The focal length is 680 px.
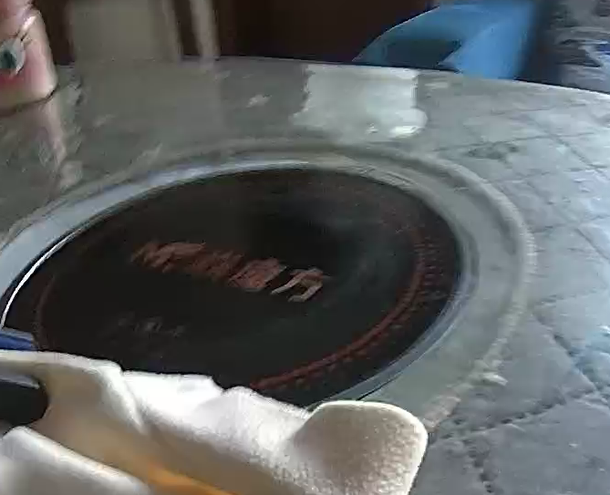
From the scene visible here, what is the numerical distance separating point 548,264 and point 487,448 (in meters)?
0.119

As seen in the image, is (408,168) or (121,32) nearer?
(408,168)

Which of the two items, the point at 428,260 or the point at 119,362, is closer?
the point at 119,362

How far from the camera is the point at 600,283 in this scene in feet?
0.904

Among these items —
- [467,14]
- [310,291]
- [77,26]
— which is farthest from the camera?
[77,26]

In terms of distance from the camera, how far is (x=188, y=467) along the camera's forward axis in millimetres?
163

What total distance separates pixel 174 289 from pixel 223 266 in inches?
1.09

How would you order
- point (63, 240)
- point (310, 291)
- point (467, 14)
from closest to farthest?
1. point (310, 291)
2. point (63, 240)
3. point (467, 14)

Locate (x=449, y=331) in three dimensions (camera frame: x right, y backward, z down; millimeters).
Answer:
(57, -262, 33)

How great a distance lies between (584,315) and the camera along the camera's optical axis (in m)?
0.257

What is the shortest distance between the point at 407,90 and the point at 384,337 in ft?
1.060

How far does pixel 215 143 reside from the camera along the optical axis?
0.480m

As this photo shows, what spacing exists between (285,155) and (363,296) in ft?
0.574

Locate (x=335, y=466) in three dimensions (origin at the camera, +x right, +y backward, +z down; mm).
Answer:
(6, -130, 43)

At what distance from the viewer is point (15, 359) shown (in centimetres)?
22.5

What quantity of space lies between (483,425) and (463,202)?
16.7 cm

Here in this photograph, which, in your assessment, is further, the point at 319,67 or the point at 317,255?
the point at 319,67

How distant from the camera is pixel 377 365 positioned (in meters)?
0.251

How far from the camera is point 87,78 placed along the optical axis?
0.750 metres

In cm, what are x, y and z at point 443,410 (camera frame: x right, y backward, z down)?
(4.7, -22.1, 5.5)

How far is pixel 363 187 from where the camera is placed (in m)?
0.387

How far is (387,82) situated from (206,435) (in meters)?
0.455

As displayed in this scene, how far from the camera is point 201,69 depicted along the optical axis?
2.255 feet
